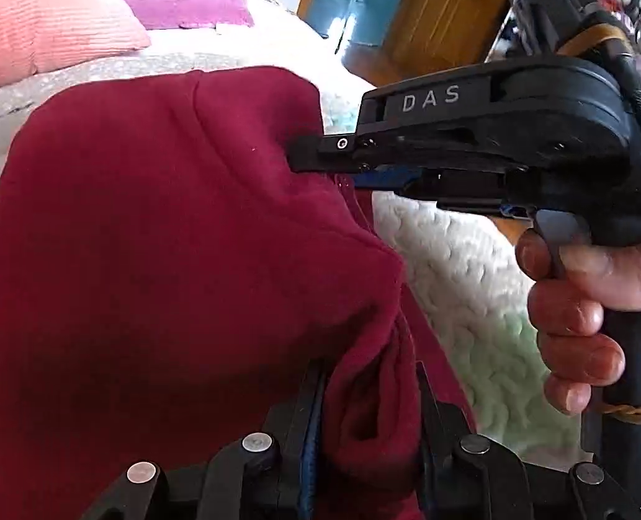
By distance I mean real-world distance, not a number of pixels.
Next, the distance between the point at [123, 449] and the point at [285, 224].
About 96 millimetres
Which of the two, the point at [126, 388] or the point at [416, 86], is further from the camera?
The point at [126, 388]
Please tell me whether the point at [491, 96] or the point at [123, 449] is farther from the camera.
The point at [123, 449]
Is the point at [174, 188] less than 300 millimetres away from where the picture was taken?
Yes
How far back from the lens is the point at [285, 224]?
About 138 millimetres
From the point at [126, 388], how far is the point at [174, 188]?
About 75 millimetres
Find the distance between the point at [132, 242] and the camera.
About 128 millimetres
